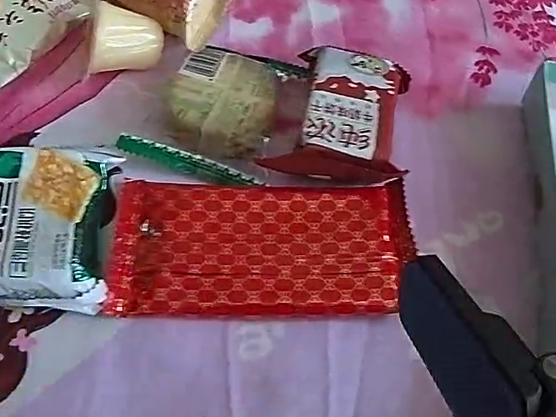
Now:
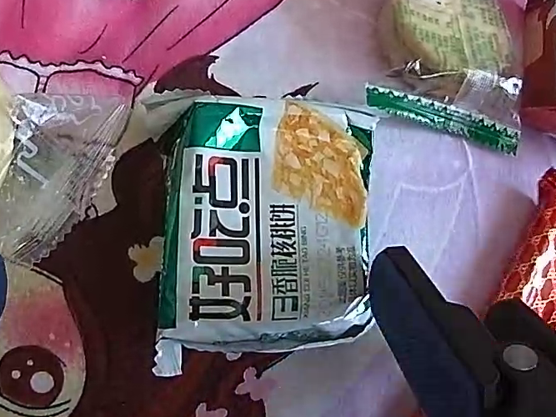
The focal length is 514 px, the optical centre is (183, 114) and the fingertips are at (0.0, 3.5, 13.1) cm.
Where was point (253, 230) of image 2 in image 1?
[7, 223]
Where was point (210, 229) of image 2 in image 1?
out of view
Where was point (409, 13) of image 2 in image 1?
[175, 87]
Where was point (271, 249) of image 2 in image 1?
[15, 234]
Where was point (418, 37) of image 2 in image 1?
[173, 104]
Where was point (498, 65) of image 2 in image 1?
[241, 123]
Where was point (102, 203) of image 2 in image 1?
out of view
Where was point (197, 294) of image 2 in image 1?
out of view
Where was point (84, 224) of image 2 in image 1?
out of view
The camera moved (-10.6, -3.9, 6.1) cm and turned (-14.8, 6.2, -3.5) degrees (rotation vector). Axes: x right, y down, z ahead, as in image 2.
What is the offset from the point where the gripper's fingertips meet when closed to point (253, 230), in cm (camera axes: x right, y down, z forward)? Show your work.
In image 1: (7, 223)
Lens distortion: large, but it mostly cancels out here
Without the rotation = (7, 223) rotated by (14.8, -6.2, 3.5) degrees = (-57, 77)
Disparity in x = -57 - 253 = -310 px
Pixels from centre = -57 - 183 = -240 px
Depth = (focal length * move right - pixels from centre * move ahead) / disparity = (514 * (-10.6) - (-240) * 6.1) / (-310) = (-5448.4 - (-1464)) / (-310) = -3984.4 / (-310) = 12.9 cm
Right of the camera = (x - centre x) * depth / focal length = (253 - 183) * 12.9 / 514 = 1.8 cm
Down from the camera = (y - centre y) * depth / focal length = (230 - 114) * 12.9 / 514 = 2.9 cm
From the fingertips = (right, down, depth) - fingertips = (1.8, 2.9, 12.9) - (0.0, 3.5, 13.1) = (1.8, -0.6, -0.2) cm
Is that point where the fingertips would close? yes
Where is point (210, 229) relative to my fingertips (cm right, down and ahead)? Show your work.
In image 1: out of view, so can't triangulate
Estimated depth ~ 12.0 cm
Right of the camera = (x - centre x) * depth / focal length = (210 - 183) * 12.0 / 514 = 0.6 cm
Down from the camera = (y - centre y) * depth / focal length = (229 - 114) * 12.0 / 514 = 2.7 cm
From the fingertips = (right, down, depth) - fingertips = (0.6, 2.7, 12.0) - (0.0, 3.5, 13.1) = (0.6, -0.8, -1.1) cm
Is that point where the fingertips would close? maybe
